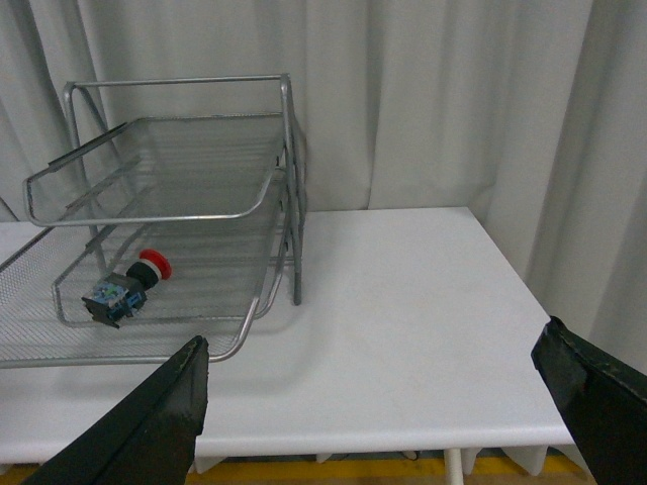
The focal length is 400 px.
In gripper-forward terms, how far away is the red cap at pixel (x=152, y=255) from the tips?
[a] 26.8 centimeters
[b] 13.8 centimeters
[a]
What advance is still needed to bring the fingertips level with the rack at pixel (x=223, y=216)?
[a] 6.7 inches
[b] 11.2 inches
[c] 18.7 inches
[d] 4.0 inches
[b]
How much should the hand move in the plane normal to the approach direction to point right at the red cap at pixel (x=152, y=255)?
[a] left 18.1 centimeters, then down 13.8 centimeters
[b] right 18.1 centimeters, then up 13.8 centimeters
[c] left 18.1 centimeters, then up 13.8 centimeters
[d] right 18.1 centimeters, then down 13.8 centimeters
[a]
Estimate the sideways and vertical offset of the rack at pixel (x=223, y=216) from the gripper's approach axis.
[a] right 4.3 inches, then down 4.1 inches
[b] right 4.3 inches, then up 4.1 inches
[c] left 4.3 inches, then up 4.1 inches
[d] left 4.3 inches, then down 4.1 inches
[d]
